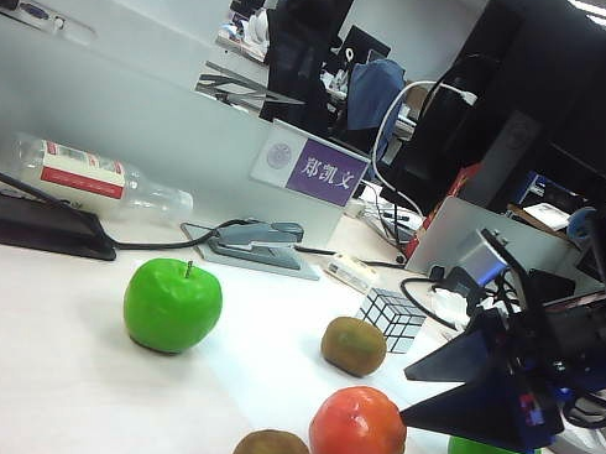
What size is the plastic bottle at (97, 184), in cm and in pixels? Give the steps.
True size ~ 19.8 cm
Endpoints: (18, 161), (191, 213)
Apparent size = sqrt((191 - 18)**2 + (213 - 161)**2) = 181 px
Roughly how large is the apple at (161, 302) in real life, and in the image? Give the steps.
True size ~ 7.8 cm
Endpoints: (125, 294), (218, 317)
Apparent size = sqrt((218 - 125)**2 + (317 - 294)**2) = 96 px
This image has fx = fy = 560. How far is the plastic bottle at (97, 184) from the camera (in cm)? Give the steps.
Depth = focal length * true size / apparent size = 560 * 19.8 / 181 = 61.3 cm
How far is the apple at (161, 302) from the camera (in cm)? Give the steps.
Depth = focal length * true size / apparent size = 560 * 7.8 / 96 = 45.5 cm
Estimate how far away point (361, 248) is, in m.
1.063
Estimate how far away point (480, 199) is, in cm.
119.4
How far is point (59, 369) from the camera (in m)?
0.410
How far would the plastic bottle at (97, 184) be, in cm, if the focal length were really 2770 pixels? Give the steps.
Depth = focal length * true size / apparent size = 2770 * 19.8 / 181 = 303.0 cm
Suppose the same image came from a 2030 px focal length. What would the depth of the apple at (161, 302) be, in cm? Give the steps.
Depth = focal length * true size / apparent size = 2030 * 7.8 / 96 = 164.9 cm
